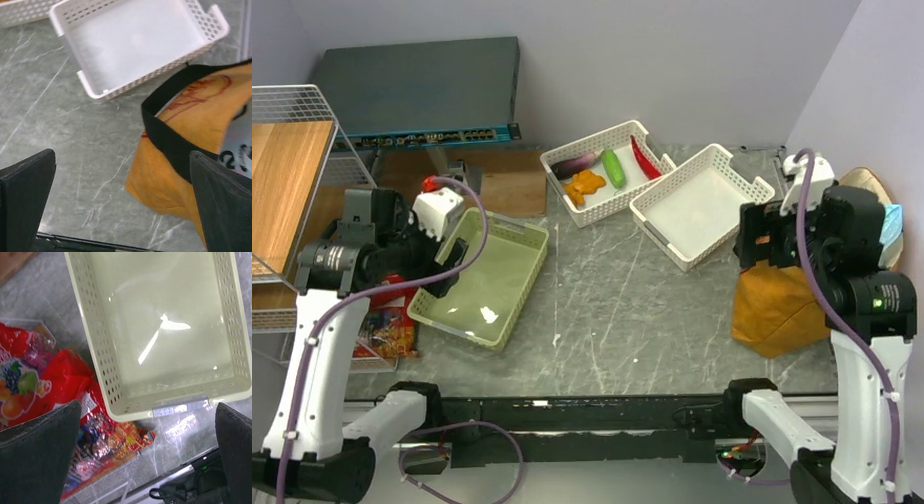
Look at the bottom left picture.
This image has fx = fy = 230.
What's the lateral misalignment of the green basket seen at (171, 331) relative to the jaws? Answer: Relative to the jaws, the side-to-side position of the green basket seen at (171, 331) is 1.1 inches right.
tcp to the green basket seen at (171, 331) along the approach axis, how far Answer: For the fingertips to be even with the green basket seen at (171, 331), the arm must advance 8.6 inches.
